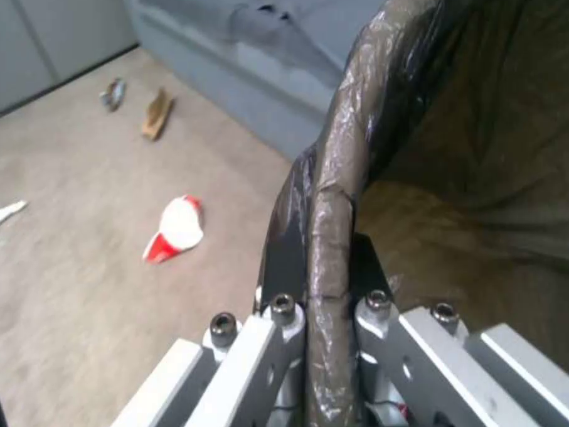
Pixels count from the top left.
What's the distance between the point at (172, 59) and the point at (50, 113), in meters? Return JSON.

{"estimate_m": 0.55}

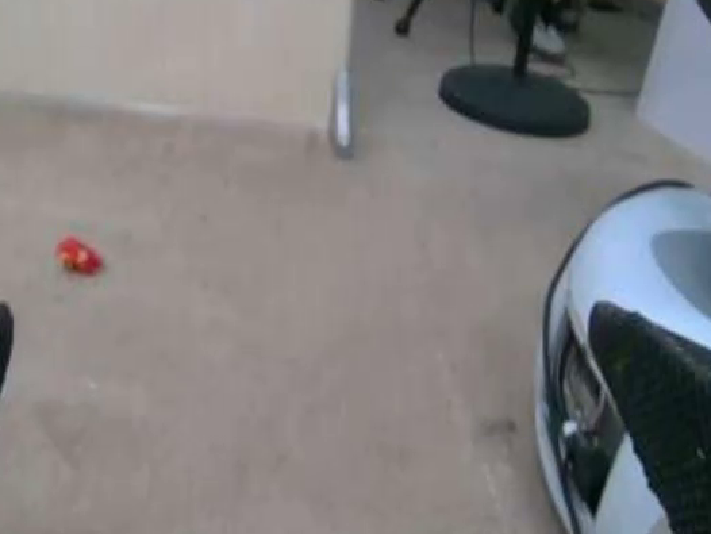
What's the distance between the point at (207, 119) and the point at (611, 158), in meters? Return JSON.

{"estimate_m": 0.98}

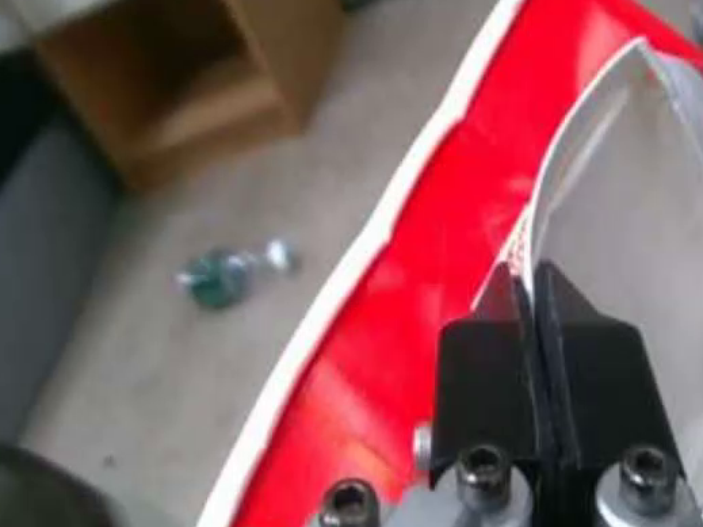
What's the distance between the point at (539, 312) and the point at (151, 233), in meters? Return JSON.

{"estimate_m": 1.21}

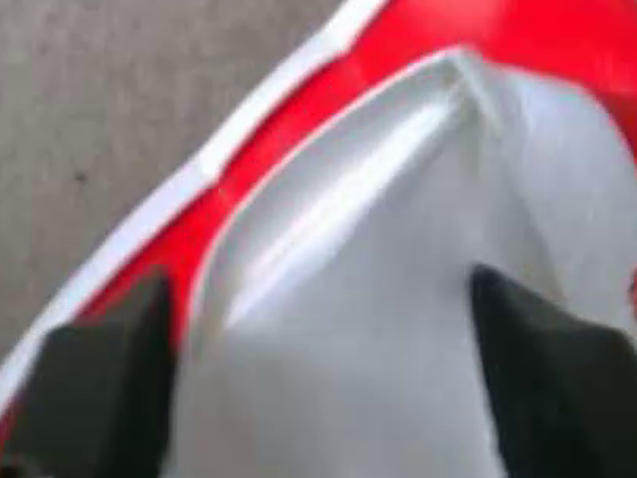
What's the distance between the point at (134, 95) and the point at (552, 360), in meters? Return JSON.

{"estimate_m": 0.11}

